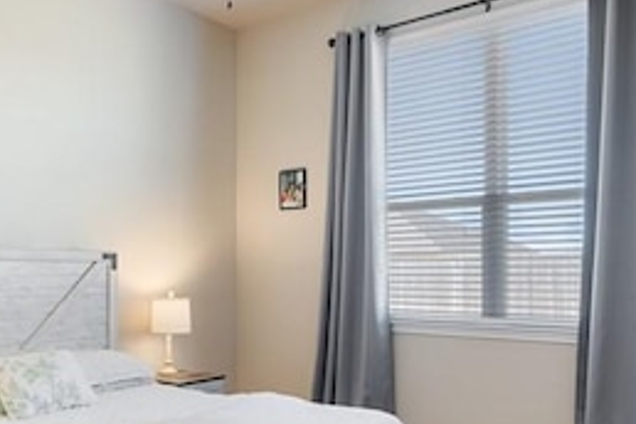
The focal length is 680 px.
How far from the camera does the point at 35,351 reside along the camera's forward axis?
350 cm

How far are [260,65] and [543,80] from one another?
6.84 ft

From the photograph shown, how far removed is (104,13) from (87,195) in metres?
1.15

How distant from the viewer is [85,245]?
406 cm

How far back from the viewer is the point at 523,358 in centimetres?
393

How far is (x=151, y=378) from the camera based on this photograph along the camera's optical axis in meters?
3.69

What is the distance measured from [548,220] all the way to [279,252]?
73.5 inches

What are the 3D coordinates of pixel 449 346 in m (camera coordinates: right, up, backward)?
(0.80, -0.85, -4.17)

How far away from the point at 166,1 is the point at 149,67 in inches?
20.1

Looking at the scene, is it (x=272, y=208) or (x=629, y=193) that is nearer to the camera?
(x=629, y=193)

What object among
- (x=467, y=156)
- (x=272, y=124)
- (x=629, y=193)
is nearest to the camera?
(x=629, y=193)

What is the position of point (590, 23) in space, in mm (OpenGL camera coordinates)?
(1389, 938, -3848)

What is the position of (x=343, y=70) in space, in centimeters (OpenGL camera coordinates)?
(15, 89, -466)

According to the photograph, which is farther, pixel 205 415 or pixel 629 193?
pixel 629 193

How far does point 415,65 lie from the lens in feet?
14.9

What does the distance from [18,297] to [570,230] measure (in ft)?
10.1

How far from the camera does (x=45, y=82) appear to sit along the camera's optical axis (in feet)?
12.9

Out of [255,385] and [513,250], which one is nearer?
[513,250]

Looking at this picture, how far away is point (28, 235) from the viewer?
3.73 meters

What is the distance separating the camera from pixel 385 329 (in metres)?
4.35

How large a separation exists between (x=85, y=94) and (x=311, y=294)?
1987mm

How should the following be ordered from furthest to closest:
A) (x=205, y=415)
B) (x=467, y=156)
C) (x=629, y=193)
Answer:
(x=467, y=156) > (x=629, y=193) > (x=205, y=415)

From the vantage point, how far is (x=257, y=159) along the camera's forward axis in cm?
517
